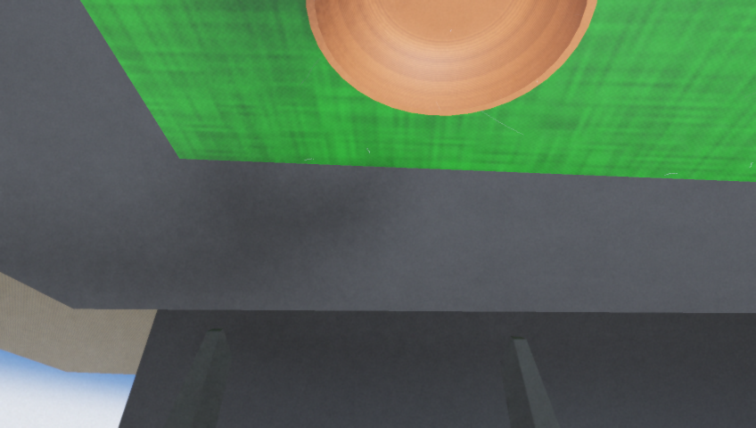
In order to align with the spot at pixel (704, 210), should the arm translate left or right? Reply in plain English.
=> Right, that's it.
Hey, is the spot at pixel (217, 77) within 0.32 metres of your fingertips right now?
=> yes
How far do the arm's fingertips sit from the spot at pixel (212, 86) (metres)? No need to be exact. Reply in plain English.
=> Close to 0.17 metres.
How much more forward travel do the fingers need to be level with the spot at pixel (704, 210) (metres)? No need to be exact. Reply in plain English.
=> Approximately 0.16 metres.
